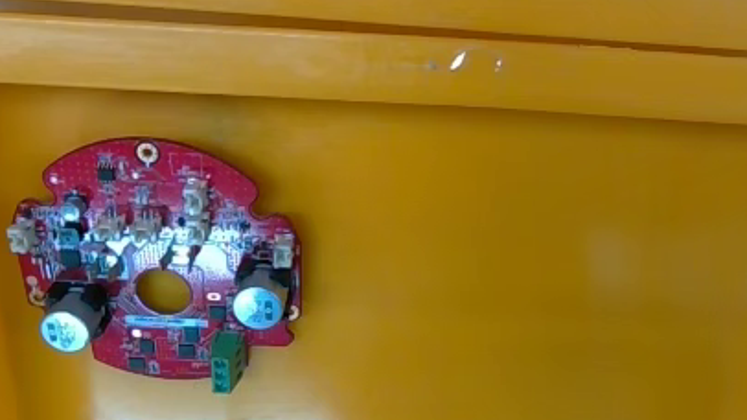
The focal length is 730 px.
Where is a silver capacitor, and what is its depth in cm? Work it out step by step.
Location: (258, 301)
Opposite edges: (239, 320), (278, 281)
Size in the image = √((278 − 239)² + (320 − 281)²) = 55 px
Actual size ≈ 1.7 cm
Depth = focal length × actual size / size in the image = 730 × 1.7 / 55 = 22.6 cm
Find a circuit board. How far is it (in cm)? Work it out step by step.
Location: (105, 220)
Opposite edges: (19, 258), (300, 258)
Size in the image = 300 − 19 = 281 px
Actual size ≈ 9.0 cm
Depth = focal length × actual size / size in the image = 730 × 9.0 / 281 = 23.4 cm
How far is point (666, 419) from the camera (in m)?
0.273
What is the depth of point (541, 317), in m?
0.255
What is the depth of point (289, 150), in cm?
23.0
